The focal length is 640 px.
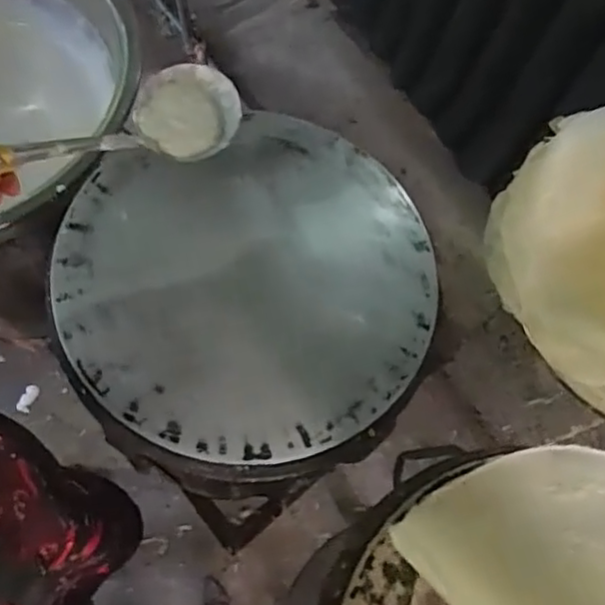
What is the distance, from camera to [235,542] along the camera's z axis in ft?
3.406

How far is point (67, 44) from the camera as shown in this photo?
3.225ft

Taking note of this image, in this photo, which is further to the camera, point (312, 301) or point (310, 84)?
point (310, 84)

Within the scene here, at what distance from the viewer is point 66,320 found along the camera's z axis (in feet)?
2.003

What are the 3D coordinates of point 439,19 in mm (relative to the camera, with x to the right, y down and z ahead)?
(286, -616, 1391)

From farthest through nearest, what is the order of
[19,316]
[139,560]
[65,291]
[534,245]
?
[139,560] > [19,316] > [534,245] > [65,291]

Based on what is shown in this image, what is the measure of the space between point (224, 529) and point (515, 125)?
1.015 m

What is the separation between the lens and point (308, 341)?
2.117ft

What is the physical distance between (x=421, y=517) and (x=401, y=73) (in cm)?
126.4

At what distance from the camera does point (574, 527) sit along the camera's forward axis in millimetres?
577

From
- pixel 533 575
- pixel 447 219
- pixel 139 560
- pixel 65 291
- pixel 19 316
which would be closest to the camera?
pixel 533 575

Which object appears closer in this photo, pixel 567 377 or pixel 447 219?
pixel 567 377

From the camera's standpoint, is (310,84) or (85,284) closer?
(85,284)

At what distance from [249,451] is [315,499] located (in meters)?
0.829

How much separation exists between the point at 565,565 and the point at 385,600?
0.154 m

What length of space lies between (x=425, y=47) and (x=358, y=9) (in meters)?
0.321

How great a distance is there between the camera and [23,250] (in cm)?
98.8

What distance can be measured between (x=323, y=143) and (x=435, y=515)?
1.349 ft

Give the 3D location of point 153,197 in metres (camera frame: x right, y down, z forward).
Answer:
(-0.168, -0.117, 0.679)

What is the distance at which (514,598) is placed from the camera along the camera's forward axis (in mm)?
549

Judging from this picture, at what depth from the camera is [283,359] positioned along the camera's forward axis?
63.5 cm

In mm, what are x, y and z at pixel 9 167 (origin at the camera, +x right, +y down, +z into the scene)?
(-205, -94, 418)

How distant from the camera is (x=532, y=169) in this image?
72.5 centimetres
